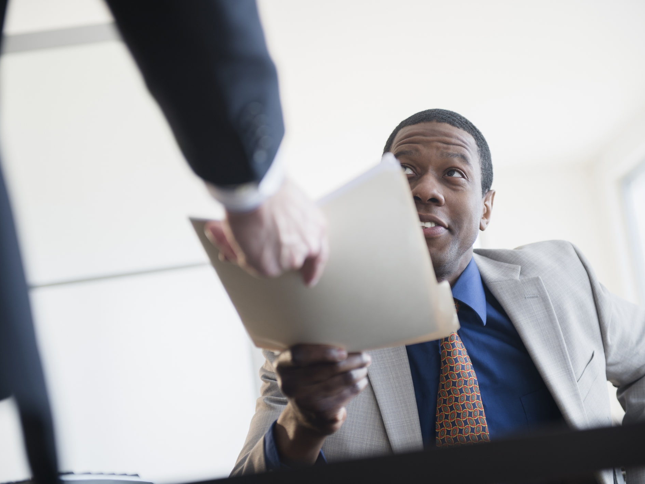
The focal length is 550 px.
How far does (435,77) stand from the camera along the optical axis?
153 inches

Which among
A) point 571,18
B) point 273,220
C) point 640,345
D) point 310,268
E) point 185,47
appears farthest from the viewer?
point 571,18

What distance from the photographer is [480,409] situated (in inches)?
45.3

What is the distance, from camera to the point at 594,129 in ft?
15.9

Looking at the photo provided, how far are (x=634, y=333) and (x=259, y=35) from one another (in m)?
1.37

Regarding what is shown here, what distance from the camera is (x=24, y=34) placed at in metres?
2.55

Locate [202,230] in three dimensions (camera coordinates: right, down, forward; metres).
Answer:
(-0.14, -0.01, 0.65)

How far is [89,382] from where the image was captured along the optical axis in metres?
2.65

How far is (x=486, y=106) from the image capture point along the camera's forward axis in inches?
172

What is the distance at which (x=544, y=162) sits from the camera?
5413 millimetres

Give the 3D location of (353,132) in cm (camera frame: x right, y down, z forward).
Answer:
(25, -90, 452)

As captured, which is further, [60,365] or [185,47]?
[60,365]

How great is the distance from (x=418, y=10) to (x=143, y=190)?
187 centimetres

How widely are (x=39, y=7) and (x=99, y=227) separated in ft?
3.65

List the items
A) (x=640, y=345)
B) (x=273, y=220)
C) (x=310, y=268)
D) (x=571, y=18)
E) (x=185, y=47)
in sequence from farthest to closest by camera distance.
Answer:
(x=571, y=18), (x=640, y=345), (x=310, y=268), (x=273, y=220), (x=185, y=47)

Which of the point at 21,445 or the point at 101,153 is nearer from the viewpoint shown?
the point at 21,445

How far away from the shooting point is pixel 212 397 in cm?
277

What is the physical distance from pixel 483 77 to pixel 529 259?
2.80 metres

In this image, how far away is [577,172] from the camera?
557 centimetres

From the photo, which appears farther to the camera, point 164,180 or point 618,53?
point 618,53

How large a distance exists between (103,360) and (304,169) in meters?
2.84

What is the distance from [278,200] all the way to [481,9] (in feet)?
10.4

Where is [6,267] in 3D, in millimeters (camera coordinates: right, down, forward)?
(-261, 21, 447)
